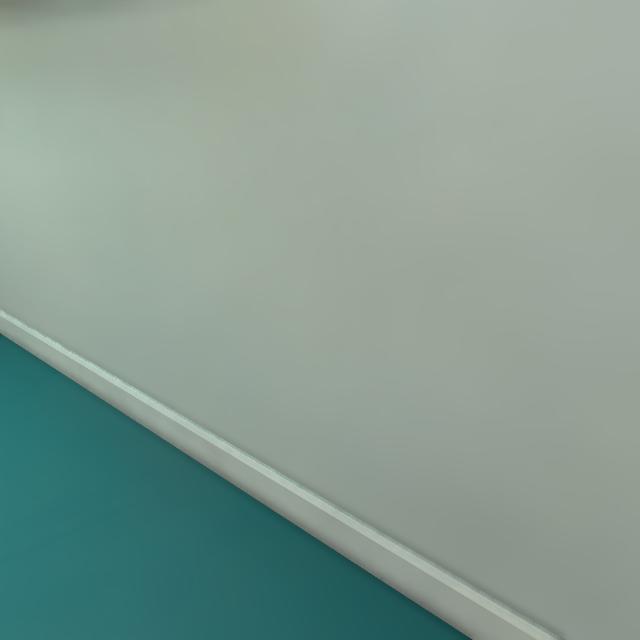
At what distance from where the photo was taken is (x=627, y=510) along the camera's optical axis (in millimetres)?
476

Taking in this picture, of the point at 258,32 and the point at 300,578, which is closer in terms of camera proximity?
the point at 258,32

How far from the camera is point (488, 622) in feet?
2.081

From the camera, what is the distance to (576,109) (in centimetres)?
38.3

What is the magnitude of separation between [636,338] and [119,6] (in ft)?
2.860

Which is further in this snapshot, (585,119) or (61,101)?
(61,101)

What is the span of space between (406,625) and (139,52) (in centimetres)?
104.8

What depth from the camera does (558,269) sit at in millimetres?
435

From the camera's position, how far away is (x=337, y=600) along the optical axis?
27.92 inches

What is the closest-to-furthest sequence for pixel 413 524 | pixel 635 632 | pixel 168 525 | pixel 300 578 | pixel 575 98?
pixel 575 98 < pixel 635 632 < pixel 413 524 < pixel 300 578 < pixel 168 525

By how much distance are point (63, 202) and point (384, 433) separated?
902mm

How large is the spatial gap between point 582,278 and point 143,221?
75.3 cm

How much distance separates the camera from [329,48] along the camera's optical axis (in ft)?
1.619

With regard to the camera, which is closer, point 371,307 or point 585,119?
point 585,119

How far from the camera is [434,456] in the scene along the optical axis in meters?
0.605

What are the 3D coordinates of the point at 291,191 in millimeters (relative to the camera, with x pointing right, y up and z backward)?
(-41, 187, -592)

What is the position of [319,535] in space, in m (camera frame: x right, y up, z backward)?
(-0.001, -0.427, -0.806)

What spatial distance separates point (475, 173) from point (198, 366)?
65.9 centimetres

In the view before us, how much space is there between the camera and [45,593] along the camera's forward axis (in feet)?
2.275

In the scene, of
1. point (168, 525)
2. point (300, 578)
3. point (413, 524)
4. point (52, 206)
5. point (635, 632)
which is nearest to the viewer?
point (635, 632)

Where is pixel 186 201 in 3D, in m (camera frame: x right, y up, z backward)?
(-0.238, 0.211, -0.724)

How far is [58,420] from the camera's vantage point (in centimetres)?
108.6

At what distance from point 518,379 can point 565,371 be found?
0.052m
